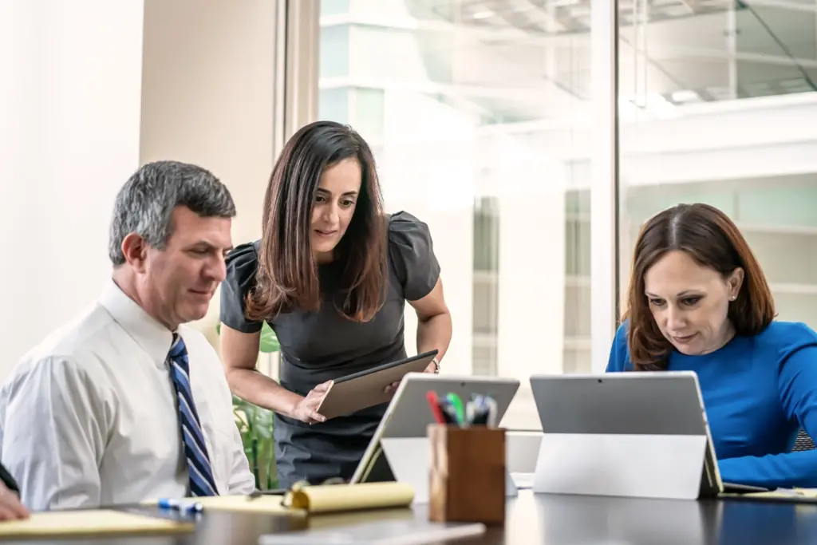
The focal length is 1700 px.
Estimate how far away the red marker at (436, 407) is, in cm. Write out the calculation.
Opposite edges: (429, 390), (442, 424)
True size parallel to the image plane ≈ 5.3 cm
Size in pixels = √((442 − 429)² + (424 − 390)²) = 36 px
Depth = focal length × true size ÷ size in pixels = 1700 × 5.3 ÷ 36 = 250.3 cm
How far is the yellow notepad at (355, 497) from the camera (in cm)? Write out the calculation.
Opposite edges: (283, 499), (413, 496)
True size parallel to the image plane ≈ 19.8 cm
Size in pixels = √((413 − 283)² + (499 − 496)²) = 130 px
Depth = focal length × true size ÷ size in pixels = 1700 × 19.8 ÷ 130 = 258.9 cm
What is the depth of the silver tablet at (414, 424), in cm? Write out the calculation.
Opposite edges: (352, 475), (520, 384)
True size parallel to the image plane ≈ 31.1 cm
Size in pixels = √((520 − 352)² + (475 − 384)²) = 191 px
Depth = focal length × true size ÷ size in pixels = 1700 × 31.1 ÷ 191 = 276.8 cm
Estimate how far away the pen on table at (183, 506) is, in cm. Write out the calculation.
Opposite edges: (157, 506), (203, 506)
True size parallel to the image plane ≈ 6.9 cm
Size in pixels = 203 − 157 = 46 px
Depth = focal length × true size ÷ size in pixels = 1700 × 6.9 ÷ 46 = 255.0 cm
